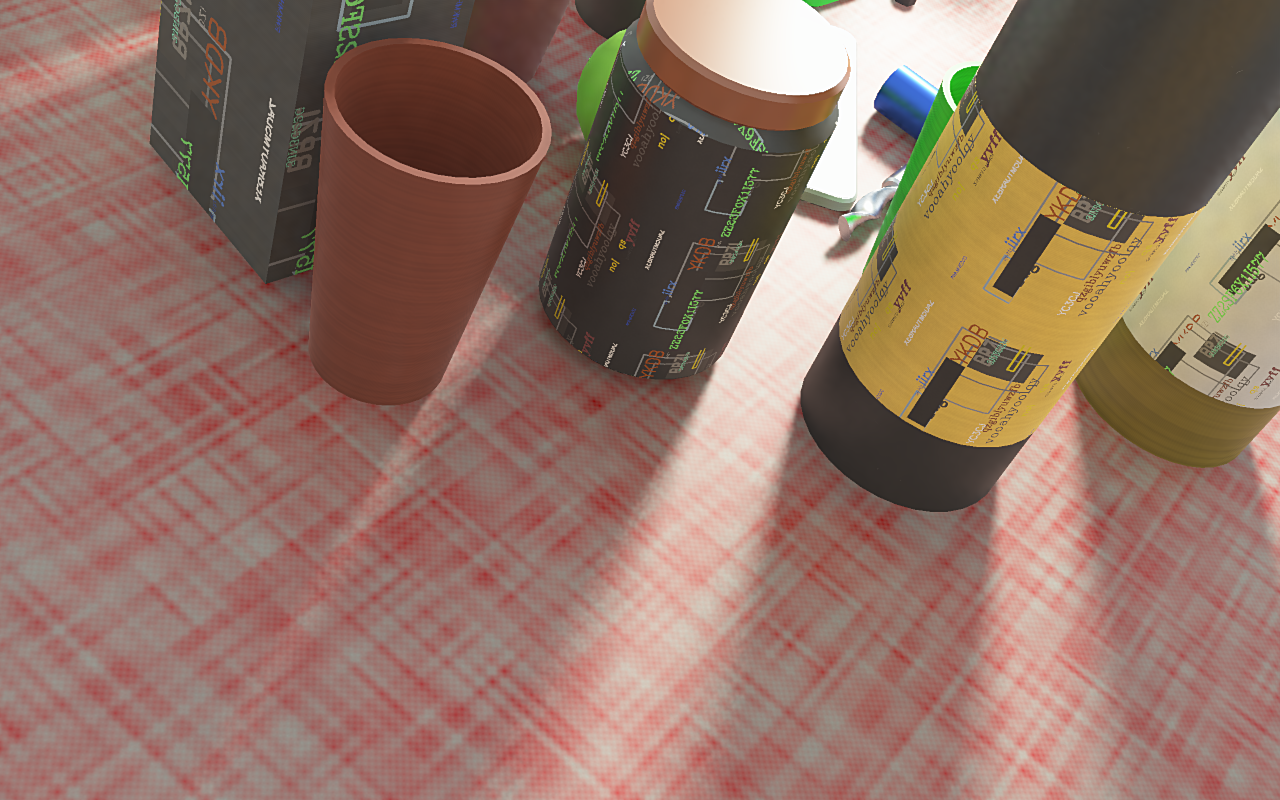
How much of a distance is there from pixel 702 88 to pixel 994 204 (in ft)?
0.336

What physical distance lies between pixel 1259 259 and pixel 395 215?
1.104 ft

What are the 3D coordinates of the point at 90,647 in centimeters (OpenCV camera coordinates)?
(-16.0, 7.2, 42.1)

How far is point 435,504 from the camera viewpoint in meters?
0.495

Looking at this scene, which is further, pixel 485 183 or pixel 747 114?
pixel 747 114

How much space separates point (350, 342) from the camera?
493mm

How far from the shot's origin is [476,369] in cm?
54.3

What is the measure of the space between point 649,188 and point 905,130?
0.931ft

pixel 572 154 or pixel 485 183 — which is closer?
pixel 485 183

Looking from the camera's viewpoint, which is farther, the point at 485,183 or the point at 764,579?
the point at 764,579

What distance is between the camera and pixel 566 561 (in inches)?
19.50

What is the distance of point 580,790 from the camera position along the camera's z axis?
439 mm

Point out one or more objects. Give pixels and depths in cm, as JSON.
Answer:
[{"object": "cup", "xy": [407, 221], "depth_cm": 44.4}]

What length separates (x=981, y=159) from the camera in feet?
1.553

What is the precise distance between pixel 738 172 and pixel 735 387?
4.61 inches

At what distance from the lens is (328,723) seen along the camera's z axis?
0.428 m

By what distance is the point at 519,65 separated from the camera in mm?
658

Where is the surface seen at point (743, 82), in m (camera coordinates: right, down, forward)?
(0.033, -0.103, 0.469)
